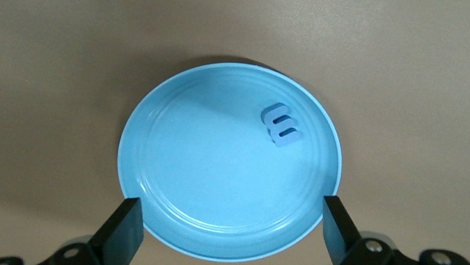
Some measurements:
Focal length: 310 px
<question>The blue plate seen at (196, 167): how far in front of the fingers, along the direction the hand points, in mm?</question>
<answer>124 millimeters</answer>
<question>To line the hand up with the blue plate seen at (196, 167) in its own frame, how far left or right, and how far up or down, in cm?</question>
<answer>left 4.2 centimeters and down 2.9 centimeters</answer>
